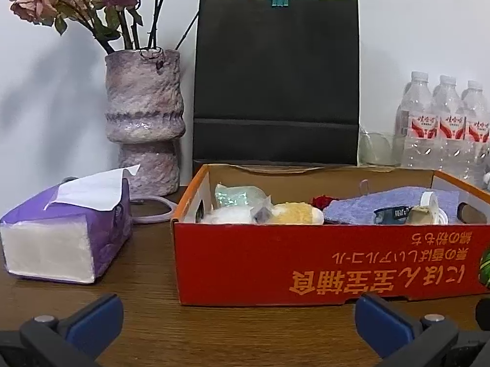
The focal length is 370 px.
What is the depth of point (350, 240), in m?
0.26
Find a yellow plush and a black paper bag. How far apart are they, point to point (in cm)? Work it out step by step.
Yellow plush: pixel (294, 213), depth ≈ 32.5 cm
Black paper bag: pixel (277, 83), depth ≈ 52.8 cm
Offset in the image plane ≈ 19.2 cm
Depth offset = 52.8 - 32.5 = 20.3 cm
Distance = √(offset in the image plane² + depth offset²) = √(19.2² + 20.3²) = 27.9 cm
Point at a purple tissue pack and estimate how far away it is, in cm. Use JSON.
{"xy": [65, 238], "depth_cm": 29.3}
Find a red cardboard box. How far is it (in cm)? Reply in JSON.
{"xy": [340, 264], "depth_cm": 26.5}
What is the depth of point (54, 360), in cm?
7.0
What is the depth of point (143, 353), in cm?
22.5
